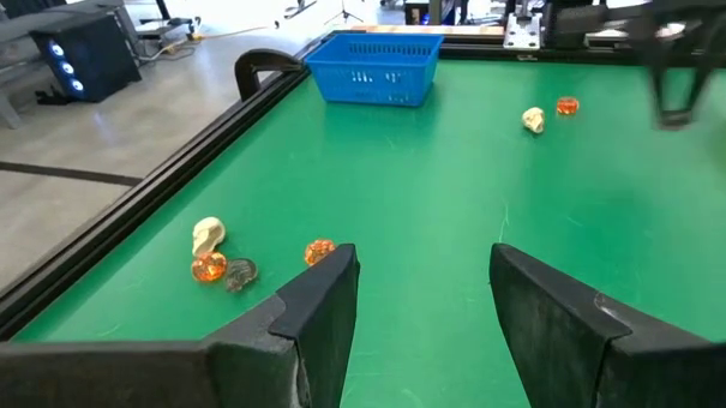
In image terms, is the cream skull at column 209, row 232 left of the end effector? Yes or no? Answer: yes
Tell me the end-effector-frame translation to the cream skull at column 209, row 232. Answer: 14.6 cm left / 7.0 cm down / 16.9 cm forward
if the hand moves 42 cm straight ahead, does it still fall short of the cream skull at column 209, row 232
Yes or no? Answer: no
